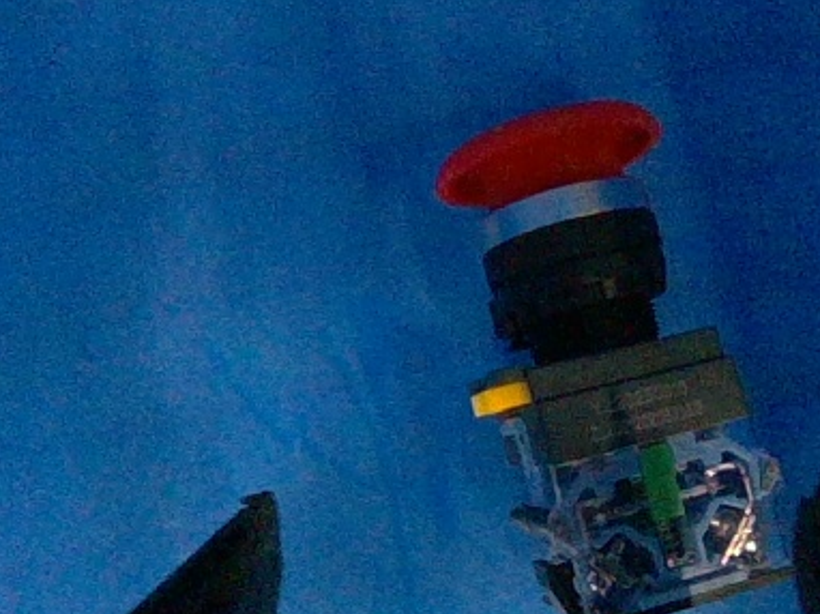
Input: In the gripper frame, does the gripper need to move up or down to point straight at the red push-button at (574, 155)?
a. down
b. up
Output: b
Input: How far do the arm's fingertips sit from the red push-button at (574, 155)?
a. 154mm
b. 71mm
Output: b
